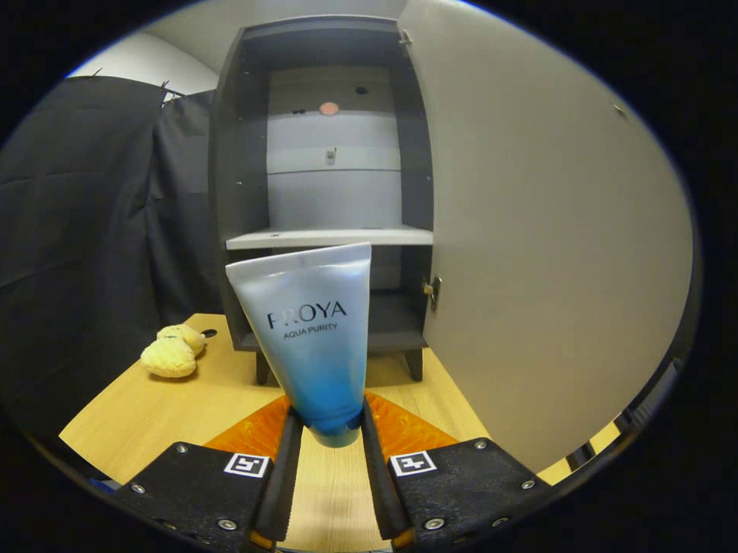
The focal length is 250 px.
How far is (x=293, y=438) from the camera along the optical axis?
8.5cm

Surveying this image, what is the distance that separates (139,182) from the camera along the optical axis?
618mm

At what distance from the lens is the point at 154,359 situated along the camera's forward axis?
34.9cm

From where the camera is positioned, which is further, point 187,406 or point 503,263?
point 187,406

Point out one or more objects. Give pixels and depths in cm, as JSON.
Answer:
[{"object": "opened cabinet", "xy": [236, 192], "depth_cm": 38.0}, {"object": "tube", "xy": [313, 330], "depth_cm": 8.5}, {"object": "wooden counter", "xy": [159, 407], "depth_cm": 28.6}, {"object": "door", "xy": [543, 230], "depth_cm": 17.1}]

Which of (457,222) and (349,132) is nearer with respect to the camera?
(457,222)

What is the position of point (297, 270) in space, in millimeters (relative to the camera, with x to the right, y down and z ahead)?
(-24, -2, 81)

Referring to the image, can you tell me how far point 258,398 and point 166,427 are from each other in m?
0.20

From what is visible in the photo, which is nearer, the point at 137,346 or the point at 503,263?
the point at 503,263

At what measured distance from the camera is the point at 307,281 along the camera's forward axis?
8.2 cm

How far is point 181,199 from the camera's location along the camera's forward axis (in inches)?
27.70

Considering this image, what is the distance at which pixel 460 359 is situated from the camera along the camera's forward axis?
12.09 inches

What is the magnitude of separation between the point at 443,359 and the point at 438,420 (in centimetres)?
13.0

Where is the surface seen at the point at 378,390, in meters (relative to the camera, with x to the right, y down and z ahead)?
(0.024, 0.247, 0.435)

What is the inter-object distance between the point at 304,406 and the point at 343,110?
733 mm

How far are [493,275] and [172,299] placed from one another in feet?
3.32

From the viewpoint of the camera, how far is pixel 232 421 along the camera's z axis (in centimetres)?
31.0

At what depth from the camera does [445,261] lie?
0.36 metres
